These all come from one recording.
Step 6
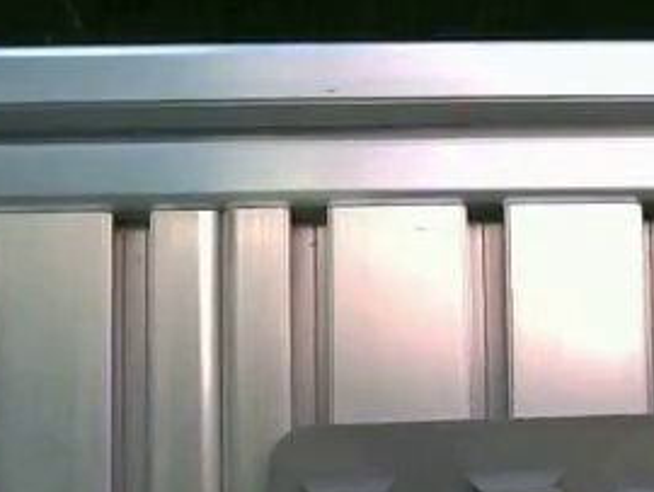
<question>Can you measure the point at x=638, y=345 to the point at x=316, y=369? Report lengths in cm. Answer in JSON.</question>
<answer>{"answer_cm": 7.2}</answer>
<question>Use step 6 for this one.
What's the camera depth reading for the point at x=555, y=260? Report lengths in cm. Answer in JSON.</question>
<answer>{"answer_cm": 21.2}</answer>
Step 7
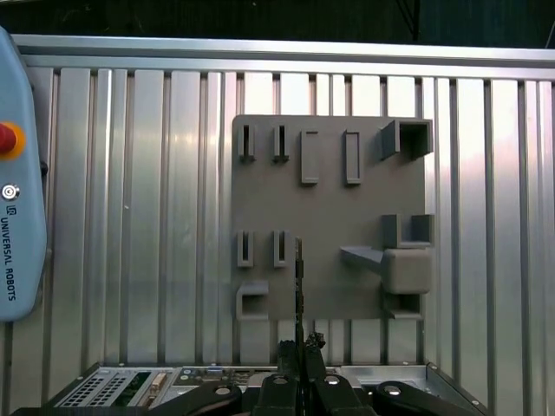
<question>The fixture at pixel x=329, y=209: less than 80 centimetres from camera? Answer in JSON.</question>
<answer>{"answer": true}</answer>
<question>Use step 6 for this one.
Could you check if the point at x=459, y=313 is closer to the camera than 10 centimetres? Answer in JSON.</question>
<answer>{"answer": false}</answer>
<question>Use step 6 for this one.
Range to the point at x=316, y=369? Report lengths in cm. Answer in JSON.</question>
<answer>{"answer_cm": 21.6}</answer>
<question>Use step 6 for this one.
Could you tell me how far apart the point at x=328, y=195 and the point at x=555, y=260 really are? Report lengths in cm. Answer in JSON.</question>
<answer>{"answer_cm": 5.3}</answer>
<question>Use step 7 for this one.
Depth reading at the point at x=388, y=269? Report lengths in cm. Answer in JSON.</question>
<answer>{"answer_cm": 22.8}</answer>
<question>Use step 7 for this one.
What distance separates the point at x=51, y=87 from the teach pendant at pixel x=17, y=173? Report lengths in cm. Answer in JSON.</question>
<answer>{"answer_cm": 10.4}</answer>
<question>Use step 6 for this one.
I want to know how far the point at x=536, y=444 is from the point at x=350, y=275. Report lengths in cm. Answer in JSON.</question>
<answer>{"answer_cm": 5.6}</answer>
